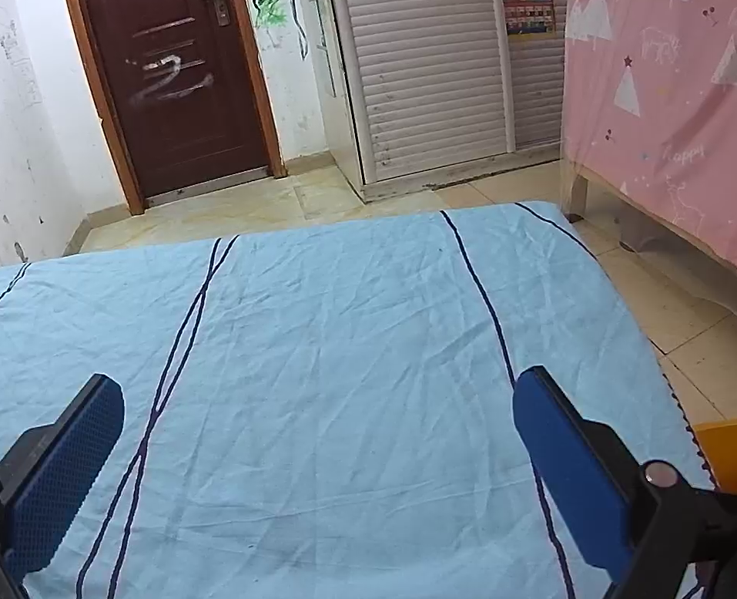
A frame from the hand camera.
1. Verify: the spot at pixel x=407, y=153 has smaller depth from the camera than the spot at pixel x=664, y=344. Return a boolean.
false
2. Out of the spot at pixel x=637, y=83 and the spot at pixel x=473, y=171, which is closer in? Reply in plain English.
Of the spot at pixel x=637, y=83 and the spot at pixel x=473, y=171, the one in front from the camera's view is the spot at pixel x=637, y=83.
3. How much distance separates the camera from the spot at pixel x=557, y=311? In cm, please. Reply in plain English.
The range from the camera to the spot at pixel x=557, y=311 is 23.3 cm.
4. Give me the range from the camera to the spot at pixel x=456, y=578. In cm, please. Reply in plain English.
The camera sees the spot at pixel x=456, y=578 at a depth of 13.3 cm.
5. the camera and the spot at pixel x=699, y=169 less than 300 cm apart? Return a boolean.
true
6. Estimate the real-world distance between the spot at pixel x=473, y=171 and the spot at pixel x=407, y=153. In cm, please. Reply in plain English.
In the real scene, the spot at pixel x=473, y=171 and the spot at pixel x=407, y=153 are separated by 35.5 cm, point to point.
